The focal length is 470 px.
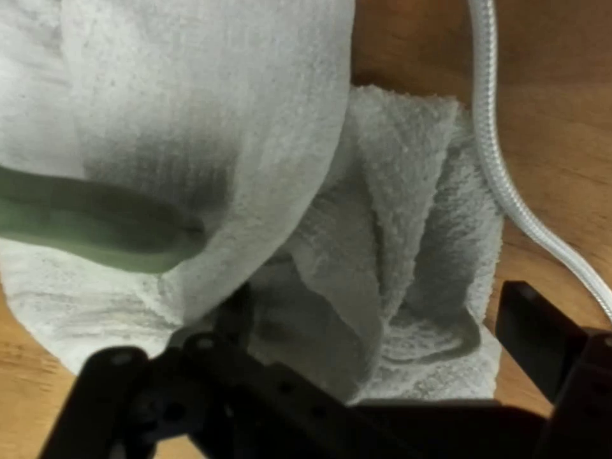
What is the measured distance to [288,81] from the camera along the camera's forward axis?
13.7cm

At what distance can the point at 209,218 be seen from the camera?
5.58 inches

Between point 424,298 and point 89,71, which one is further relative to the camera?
point 424,298

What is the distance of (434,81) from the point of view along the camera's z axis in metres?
0.171

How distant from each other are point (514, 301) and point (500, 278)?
4.9 centimetres

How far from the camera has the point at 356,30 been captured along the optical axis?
6.48 inches

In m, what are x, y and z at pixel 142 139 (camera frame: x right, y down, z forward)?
(-0.049, -0.027, 0.139)

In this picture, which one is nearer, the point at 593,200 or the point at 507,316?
the point at 507,316

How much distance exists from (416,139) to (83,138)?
0.103m

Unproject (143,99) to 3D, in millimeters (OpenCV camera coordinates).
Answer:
(-48, -39, 137)

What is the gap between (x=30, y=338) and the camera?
7.69 inches

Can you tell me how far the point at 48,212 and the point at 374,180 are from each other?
9.4 cm

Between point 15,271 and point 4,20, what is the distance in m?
0.080

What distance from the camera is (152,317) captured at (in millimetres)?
150

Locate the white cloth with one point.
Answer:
(164, 83)

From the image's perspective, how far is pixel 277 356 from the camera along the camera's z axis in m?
0.149

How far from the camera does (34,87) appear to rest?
0.144 meters

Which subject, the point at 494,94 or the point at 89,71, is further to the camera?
the point at 494,94
